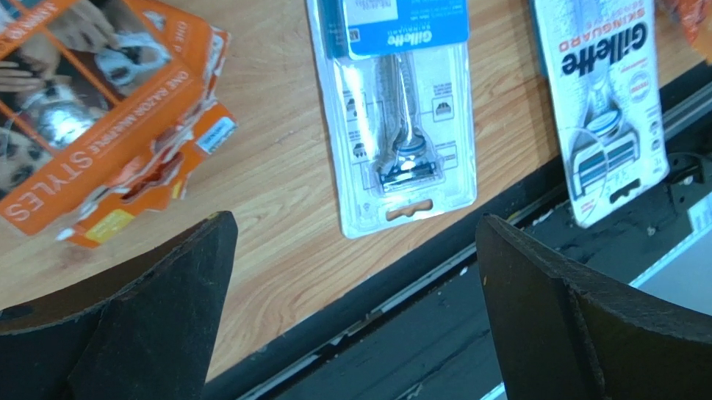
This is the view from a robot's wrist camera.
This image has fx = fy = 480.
### If you push the orange multi-pack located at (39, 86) toward the centre of the photo, on which side of it are you, right or left?
Left.

### Which vertical edge of the frame is not the closest one to the orange multi-pack, right or left?
Right.

